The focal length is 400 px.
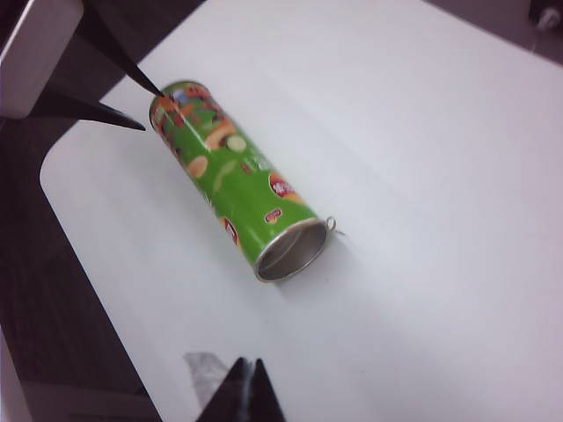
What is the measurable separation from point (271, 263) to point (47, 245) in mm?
1373

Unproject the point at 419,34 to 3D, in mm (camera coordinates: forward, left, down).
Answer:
(420, -138, -183)

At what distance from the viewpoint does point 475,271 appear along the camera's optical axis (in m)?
0.314

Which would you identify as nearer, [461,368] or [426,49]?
[461,368]

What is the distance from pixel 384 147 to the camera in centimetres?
38.0

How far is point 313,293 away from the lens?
345mm

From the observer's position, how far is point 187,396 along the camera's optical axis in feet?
1.118

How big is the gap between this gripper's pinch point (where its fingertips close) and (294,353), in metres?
0.248

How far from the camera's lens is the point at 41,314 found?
4.312 feet

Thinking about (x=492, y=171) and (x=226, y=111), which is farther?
(x=226, y=111)

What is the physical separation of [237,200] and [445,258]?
17.4 cm

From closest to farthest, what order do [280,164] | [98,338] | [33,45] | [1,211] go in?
1. [33,45]
2. [280,164]
3. [98,338]
4. [1,211]

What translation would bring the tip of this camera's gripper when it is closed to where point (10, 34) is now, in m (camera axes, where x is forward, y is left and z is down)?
(0.080, 0.113, -0.115)

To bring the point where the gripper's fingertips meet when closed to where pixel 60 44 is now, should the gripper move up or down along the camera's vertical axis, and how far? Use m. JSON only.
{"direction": "up", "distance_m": 0.119}

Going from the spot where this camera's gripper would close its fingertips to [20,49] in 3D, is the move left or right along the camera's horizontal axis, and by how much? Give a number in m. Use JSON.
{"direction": "left", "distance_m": 0.112}

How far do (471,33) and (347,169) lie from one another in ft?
0.611

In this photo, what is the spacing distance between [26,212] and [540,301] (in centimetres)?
169.1

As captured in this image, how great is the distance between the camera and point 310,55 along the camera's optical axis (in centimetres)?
45.4

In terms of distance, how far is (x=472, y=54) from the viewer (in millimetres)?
392

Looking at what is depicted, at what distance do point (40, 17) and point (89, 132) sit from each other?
360 mm

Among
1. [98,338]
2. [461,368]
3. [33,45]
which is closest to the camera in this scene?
[33,45]

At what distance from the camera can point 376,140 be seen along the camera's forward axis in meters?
0.386

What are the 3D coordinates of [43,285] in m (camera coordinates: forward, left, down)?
(1.360, 0.822, 0.256)

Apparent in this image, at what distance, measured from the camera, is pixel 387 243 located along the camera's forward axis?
1.126ft

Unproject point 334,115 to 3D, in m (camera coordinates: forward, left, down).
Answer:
(0.412, -0.050, -0.097)

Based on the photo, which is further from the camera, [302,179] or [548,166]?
[302,179]

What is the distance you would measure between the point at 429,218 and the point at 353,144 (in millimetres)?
104
